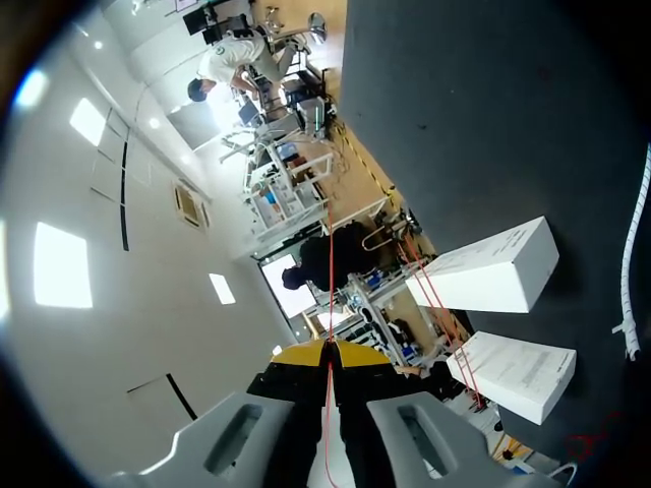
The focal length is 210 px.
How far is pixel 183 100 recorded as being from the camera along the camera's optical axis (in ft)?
10.089

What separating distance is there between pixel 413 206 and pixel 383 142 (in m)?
0.158

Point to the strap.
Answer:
(331, 266)

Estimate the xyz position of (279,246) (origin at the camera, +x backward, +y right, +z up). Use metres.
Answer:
(-5.849, -1.437, 0.062)

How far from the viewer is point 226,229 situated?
15.327 feet

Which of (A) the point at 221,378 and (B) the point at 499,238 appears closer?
(B) the point at 499,238

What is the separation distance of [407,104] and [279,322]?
6.145 m

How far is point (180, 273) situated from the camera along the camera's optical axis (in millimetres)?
2356

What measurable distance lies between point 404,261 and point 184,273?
2906 millimetres

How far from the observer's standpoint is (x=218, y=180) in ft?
15.808

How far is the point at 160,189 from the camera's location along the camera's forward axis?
2480 millimetres

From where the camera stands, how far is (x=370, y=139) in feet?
1.514

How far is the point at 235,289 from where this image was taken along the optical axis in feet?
13.224

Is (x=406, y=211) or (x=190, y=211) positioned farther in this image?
(x=190, y=211)

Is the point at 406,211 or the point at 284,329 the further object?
the point at 284,329

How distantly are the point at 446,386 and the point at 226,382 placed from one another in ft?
7.966

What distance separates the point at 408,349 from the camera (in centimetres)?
370.4

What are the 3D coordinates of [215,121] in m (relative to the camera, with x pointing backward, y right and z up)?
(-4.269, -3.019, 3.320)
